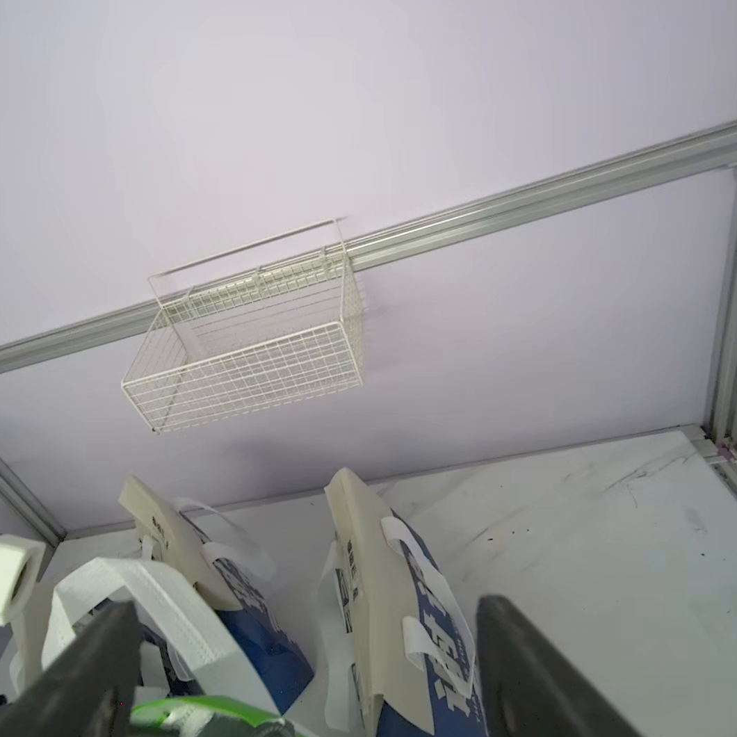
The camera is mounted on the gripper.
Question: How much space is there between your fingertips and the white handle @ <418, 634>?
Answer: Something like 12.9in.

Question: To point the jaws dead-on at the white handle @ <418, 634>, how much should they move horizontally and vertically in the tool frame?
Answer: Move the gripper 3.5in to the right and 10.2in down.

